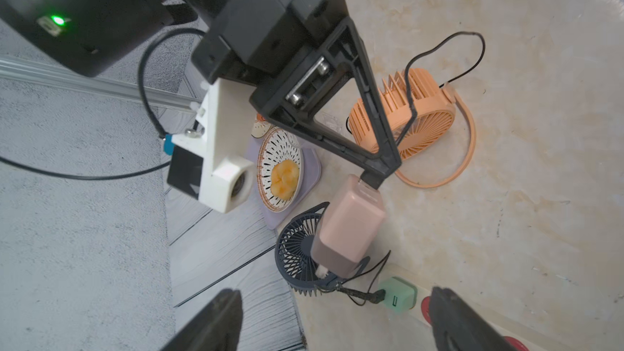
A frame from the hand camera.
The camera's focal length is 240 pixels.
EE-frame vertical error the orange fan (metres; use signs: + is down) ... -0.019
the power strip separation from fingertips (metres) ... 0.328
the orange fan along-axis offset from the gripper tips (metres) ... 0.213
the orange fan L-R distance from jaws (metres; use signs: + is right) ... 0.121
